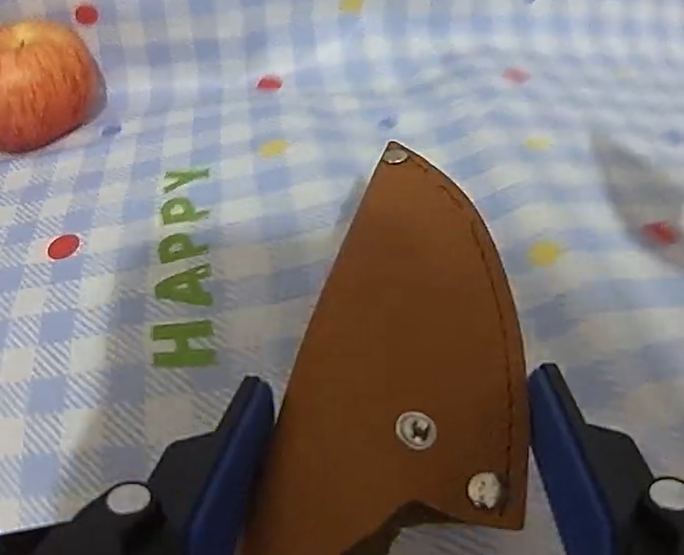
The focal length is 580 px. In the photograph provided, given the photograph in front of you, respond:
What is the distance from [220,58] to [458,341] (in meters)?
0.272

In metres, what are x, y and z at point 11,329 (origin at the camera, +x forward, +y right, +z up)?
(0.202, -0.131, -0.022)

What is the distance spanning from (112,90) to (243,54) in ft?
0.285

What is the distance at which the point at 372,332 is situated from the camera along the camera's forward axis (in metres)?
0.127

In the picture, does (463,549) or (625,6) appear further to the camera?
(625,6)

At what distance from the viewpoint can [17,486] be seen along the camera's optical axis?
0.159 m

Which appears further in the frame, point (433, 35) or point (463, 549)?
point (433, 35)

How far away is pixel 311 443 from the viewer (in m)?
0.105

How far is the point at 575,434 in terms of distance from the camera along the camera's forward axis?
9.2cm

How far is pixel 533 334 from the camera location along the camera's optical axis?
0.193 meters

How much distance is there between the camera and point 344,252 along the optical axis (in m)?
0.146

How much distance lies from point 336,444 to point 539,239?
0.492 ft

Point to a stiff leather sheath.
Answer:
(401, 365)

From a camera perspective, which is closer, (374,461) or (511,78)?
(374,461)

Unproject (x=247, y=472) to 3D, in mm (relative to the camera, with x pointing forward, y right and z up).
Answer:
(98, -17, -35)

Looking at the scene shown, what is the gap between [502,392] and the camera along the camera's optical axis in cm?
11.5

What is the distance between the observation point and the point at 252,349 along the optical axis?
19.1cm

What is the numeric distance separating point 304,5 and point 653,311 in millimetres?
261
